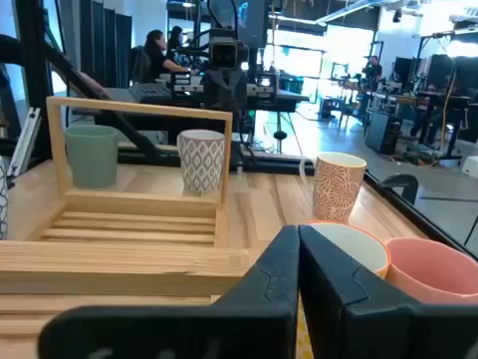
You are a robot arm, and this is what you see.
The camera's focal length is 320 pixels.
> If the image were flipped only top to bottom, which side of the orange-patterned mug at (339,166) would the pink mug at (434,272) be on, left or right?
right
> If a plate must go to the left of both the orange-patterned mug at (339,166) and the pink mug at (434,272) in the image, which one must it go beside, the pink mug at (434,272) or the orange-patterned mug at (339,166)?
the orange-patterned mug
> If the camera's near clipping plane were pushed steadily outward, which of the orange-patterned mug at (339,166) or the pink mug at (434,272) would get clipped first?
the pink mug
> Would the orange-patterned mug at (339,166) have a smaller row number than the pink mug at (434,272) in an image array where row 0 is the top?
yes
